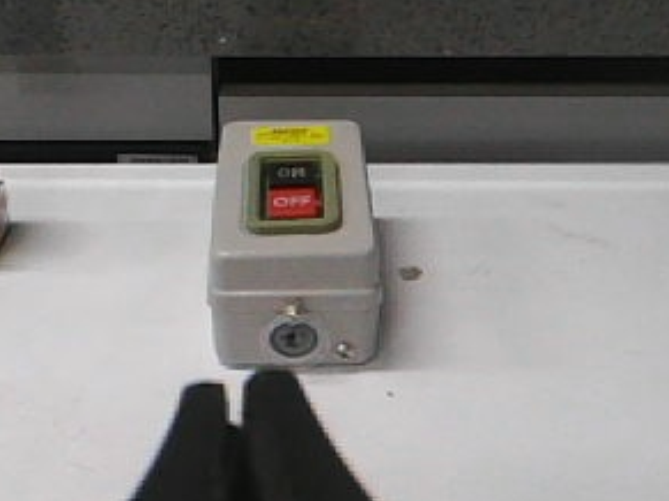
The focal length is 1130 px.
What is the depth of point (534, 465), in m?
0.355
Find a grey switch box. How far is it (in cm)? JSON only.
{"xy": [295, 244], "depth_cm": 37.9}
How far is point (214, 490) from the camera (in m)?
0.088
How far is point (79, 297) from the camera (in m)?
0.442
